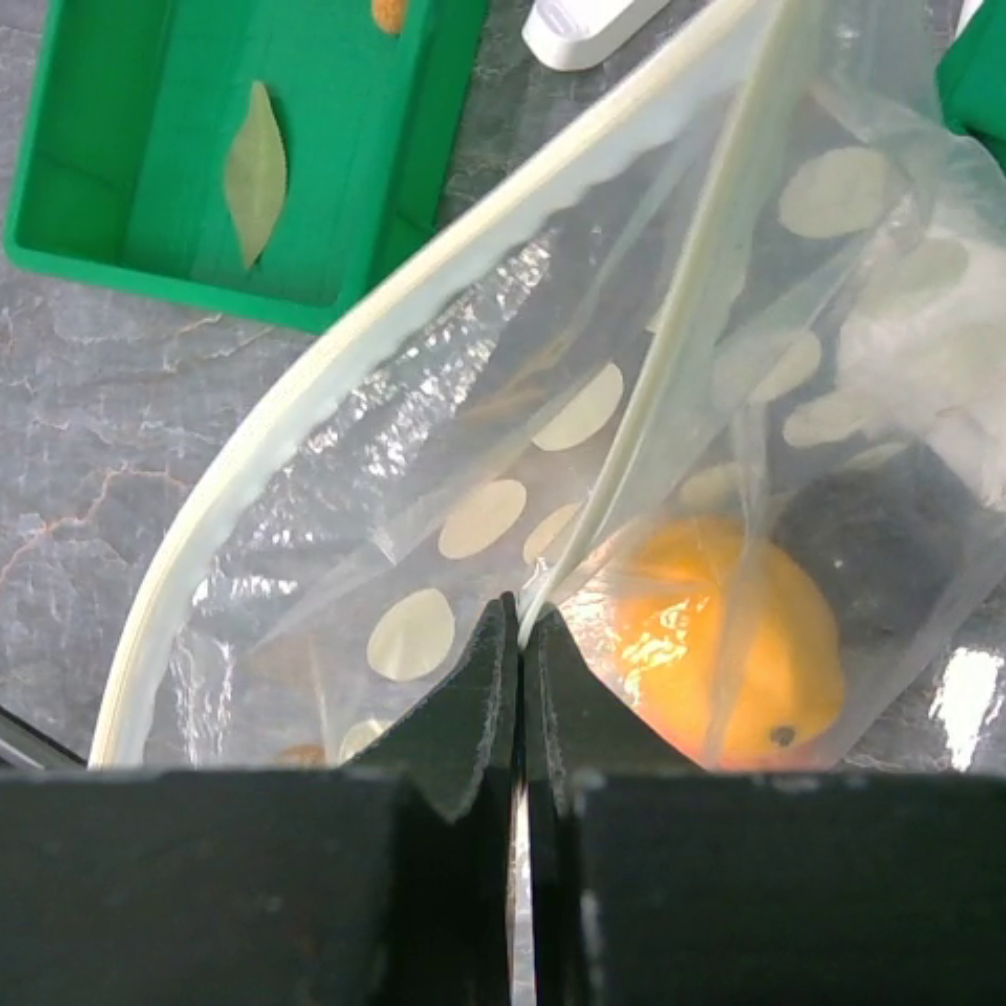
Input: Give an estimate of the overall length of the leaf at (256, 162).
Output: 9.9 centimeters or so.
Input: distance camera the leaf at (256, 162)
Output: About 44.6 centimeters from the camera.
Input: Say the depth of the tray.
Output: Maybe 47.9 centimeters.
